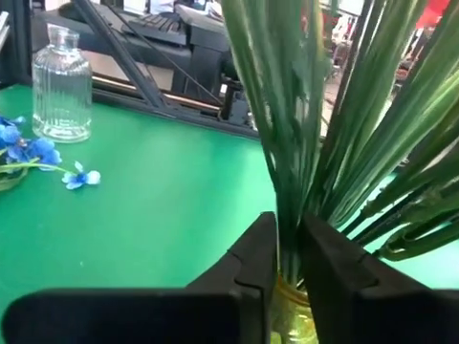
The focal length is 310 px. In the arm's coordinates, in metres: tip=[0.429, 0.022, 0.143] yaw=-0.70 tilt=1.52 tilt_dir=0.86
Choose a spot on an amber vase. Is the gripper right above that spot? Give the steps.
Amber vase: at (292, 324)
Going straight down, the gripper lands at: (289, 226)
Error right in the image ≈ 0.010 m
Error up in the image ≈ -0.011 m
Image right, in the arm's axes = (cos(yaw), sin(yaw)) = (cos(-0.70), sin(-0.70)) = (0.765, -0.644)
Image up, in the arm's axes = (-sin(yaw), cos(yaw)) = (0.644, 0.765)
Move = error right · image right + error up · image up = 0.010 · (0.765, -0.644) + (-0.011) · (0.644, 0.765) = (0.001, -0.015) m
Goal = tip + move = (0.429, 0.022) + (0.001, -0.015) = (0.430, 0.007) m
Length of the move = √(0.001² + (-0.015)²) = 0.015 m
Lined up (within 0.02 m)? 0.015 < 0.02, so yes
